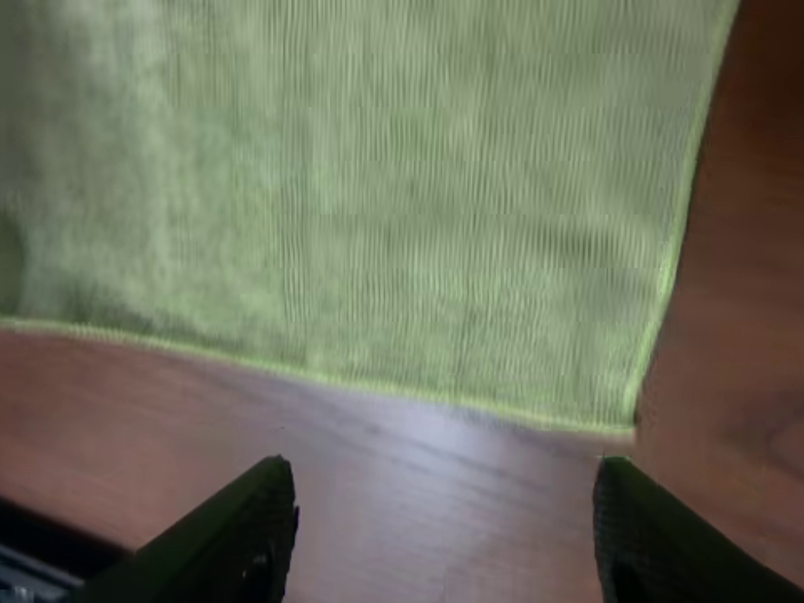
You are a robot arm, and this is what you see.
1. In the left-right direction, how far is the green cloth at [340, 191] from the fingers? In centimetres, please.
left: 3.7
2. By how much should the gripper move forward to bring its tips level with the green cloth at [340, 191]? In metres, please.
0.125
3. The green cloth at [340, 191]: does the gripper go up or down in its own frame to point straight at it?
up
